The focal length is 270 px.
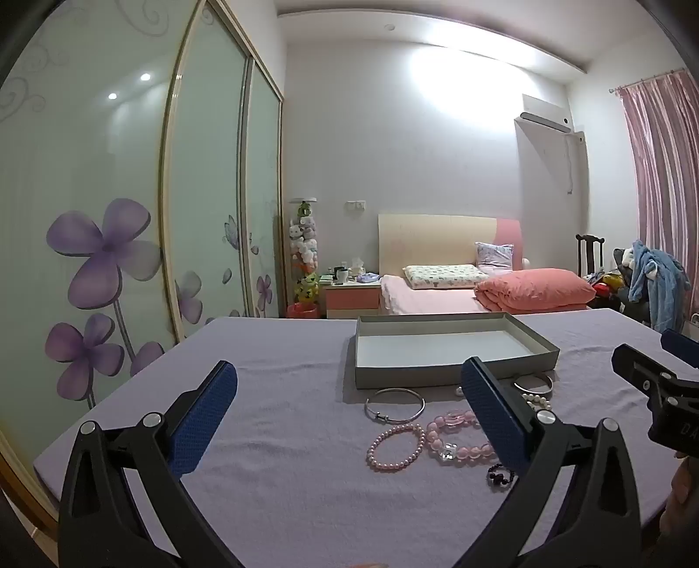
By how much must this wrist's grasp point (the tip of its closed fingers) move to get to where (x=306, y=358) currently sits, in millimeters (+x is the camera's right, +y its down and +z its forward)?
(-69, 86, 290)

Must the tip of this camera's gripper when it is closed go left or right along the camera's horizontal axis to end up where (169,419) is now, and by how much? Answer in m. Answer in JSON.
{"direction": "left", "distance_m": 0.055}

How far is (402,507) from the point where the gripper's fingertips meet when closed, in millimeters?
153

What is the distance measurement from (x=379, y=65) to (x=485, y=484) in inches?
118.36

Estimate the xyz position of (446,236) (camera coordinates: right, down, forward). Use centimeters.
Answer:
(87.9, -42.8, 229.0)

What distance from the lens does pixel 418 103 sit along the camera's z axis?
210.4 cm

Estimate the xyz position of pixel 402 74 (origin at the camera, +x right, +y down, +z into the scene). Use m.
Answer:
(0.528, -2.074, 2.040)

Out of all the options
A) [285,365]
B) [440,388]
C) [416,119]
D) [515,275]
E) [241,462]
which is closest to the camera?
[241,462]

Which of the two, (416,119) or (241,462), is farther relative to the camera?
(416,119)

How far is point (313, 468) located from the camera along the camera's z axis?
0.673 ft

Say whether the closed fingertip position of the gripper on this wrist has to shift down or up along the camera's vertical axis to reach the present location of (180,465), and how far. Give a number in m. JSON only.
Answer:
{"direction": "down", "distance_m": 0.019}

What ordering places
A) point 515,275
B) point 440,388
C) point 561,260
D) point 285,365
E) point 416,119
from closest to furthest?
point 440,388
point 285,365
point 515,275
point 416,119
point 561,260

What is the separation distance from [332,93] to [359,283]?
183.3 centimetres

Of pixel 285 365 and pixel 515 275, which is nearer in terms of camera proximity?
pixel 285 365

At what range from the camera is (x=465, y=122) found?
6.956 feet

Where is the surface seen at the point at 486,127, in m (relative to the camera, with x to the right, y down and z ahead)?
(1.374, -1.564, 2.115)

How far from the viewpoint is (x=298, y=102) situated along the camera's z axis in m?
2.135

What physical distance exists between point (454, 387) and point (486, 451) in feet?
0.407

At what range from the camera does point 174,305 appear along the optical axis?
2.693 ft

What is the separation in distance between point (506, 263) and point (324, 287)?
1.653 metres

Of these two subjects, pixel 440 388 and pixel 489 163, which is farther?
pixel 489 163

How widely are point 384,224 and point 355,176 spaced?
1.666 ft

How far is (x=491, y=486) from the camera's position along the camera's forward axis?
6.29 inches

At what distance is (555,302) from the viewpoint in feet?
3.796

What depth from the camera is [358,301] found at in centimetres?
214.0

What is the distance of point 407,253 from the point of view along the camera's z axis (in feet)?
7.642

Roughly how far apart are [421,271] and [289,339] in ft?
5.813
